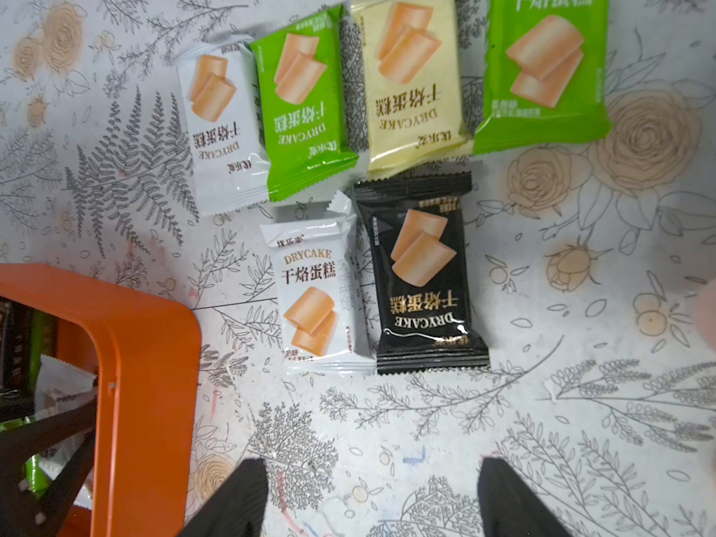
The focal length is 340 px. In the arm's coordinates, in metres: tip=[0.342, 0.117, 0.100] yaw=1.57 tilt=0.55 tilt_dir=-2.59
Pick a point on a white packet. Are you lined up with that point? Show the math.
White packet: pixel (311, 246)
Spot straight below the gripper: (424, 386)
Error right in the image ≈ -0.055 m
Error up in the image ≈ 0.066 m
Image right, in the arm's axes = (cos(yaw), sin(yaw)) = (cos(1.57), sin(1.57)) = (0.001, 1.000)
Image up, in the arm's axes = (-sin(yaw), cos(yaw)) = (-1.000, 0.001)
Move = error right · image right + error up · image up = -0.055 · (0.001, 1.000) + 0.066 · (-1.000, 0.001) = (-0.066, -0.055) m
New position = tip + move = (0.342, 0.117) + (-0.066, -0.055) = (0.276, 0.062) m
Distance to move = √((-0.066)² + (-0.055)²) = 0.086 m
Lined up (within 0.02 m)? 0.086 ≥ 0.02, so no
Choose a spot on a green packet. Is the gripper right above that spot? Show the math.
Green packet: pixel (548, 15)
Spot straight below the gripper: (424, 386)
Error right in the image ≈ 0.052 m
Error up in the image ≈ 0.148 m
Image right, in the arm's axes = (cos(yaw), sin(yaw)) = (cos(1.57), sin(1.57)) = (0.001, 1.000)
Image up, in the arm's axes = (-sin(yaw), cos(yaw)) = (-1.000, 0.001)
Move = error right · image right + error up · image up = 0.052 · (0.001, 1.000) + 0.148 · (-1.000, 0.001) = (-0.148, 0.052) m
New position = tip + move = (0.342, 0.117) + (-0.148, 0.052) = (0.194, 0.169) m
Distance to move = √((-0.148)² + 0.052²) = 0.157 m
Lined up (within 0.02 m)? 0.157 ≥ 0.02, so no
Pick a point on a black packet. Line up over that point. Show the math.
Black packet: pixel (429, 338)
Spot straight below the gripper: (424, 386)
Error right in the image ≈ 0.005 m
Error up in the image ≈ 0.026 m
Image right, in the arm's axes = (cos(yaw), sin(yaw)) = (cos(1.57), sin(1.57)) = (0.001, 1.000)
Image up, in the arm's axes = (-sin(yaw), cos(yaw)) = (-1.000, 0.001)
Move = error right · image right + error up · image up = 0.005 · (0.001, 1.000) + 0.026 · (-1.000, 0.001) = (-0.026, 0.005) m
New position = tip + move = (0.342, 0.117) + (-0.026, 0.005) = (0.316, 0.122) m
Distance to move = √((-0.026)² + 0.005²) = 0.026 m
Lined up before the move (within 0.02 m)? 0.026 ≥ 0.02, so no
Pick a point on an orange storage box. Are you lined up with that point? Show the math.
Orange storage box: pixel (130, 333)
Spot straight below the gripper: (424, 386)
Error right in the image ≈ -0.147 m
Error up in the image ≈ 0.024 m
Image right, in the arm's axes = (cos(yaw), sin(yaw)) = (cos(1.57), sin(1.57)) = (0.001, 1.000)
Image up, in the arm's axes = (-sin(yaw), cos(yaw)) = (-1.000, 0.001)
Move = error right · image right + error up · image up = -0.147 · (0.001, 1.000) + 0.024 · (-1.000, 0.001) = (-0.024, -0.147) m
New position = tip + move = (0.342, 0.117) + (-0.024, -0.147) = (0.318, -0.030) m
Distance to move = √((-0.024)² + (-0.147)²) = 0.149 m
Lined up (within 0.02 m)? 0.149 ≥ 0.02, so no
